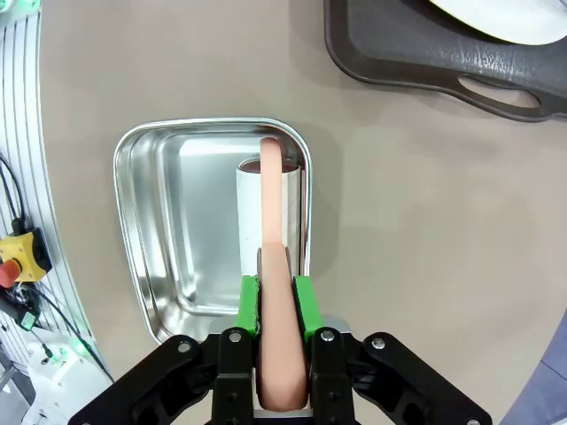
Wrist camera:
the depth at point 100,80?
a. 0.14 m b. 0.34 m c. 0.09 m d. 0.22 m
d.
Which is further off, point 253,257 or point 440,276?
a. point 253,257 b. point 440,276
b.
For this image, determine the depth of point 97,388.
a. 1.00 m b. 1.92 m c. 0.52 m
c.
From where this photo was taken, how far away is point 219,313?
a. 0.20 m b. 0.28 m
b.
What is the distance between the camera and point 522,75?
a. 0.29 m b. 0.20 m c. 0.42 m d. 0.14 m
b.
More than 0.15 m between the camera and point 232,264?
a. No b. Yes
b.
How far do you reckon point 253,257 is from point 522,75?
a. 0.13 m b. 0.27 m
b.
